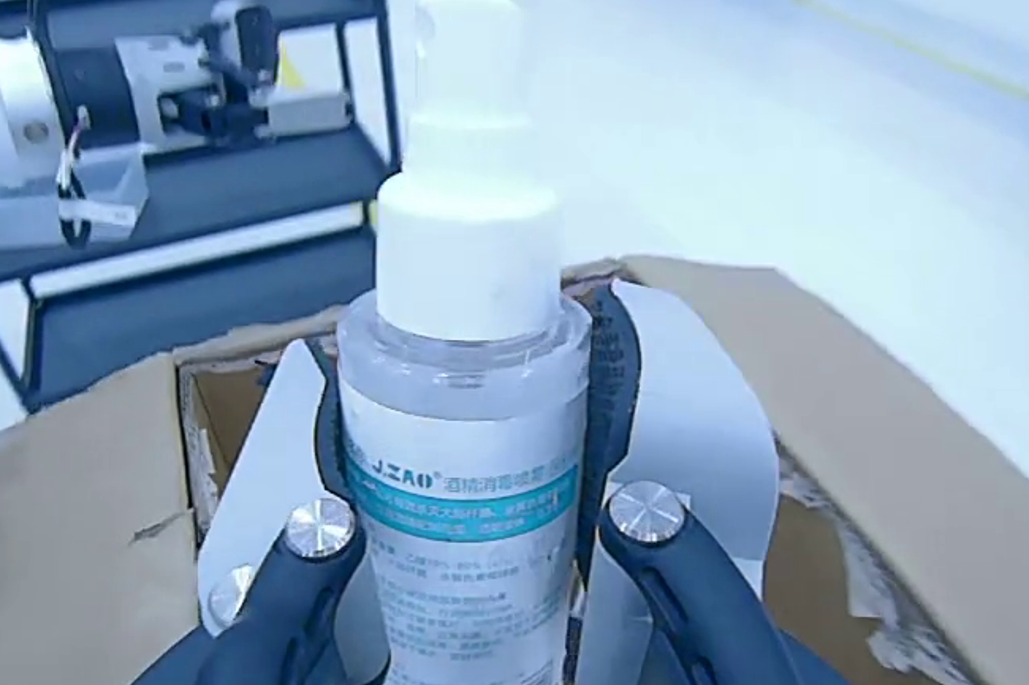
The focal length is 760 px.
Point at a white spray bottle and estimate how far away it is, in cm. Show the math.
Position in the image: (467, 353)
Edge pixels: (342, 401), (583, 411)
Size in the image = sqrt((583 - 342)^2 + (411 - 401)^2) = 241 px
Actual size: about 3.3 cm
Depth = focal length * actual size / size in the image = 760 * 3.3 / 241 = 10.4 cm
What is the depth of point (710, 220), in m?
2.028
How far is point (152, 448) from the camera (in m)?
0.308
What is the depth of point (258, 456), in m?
0.101
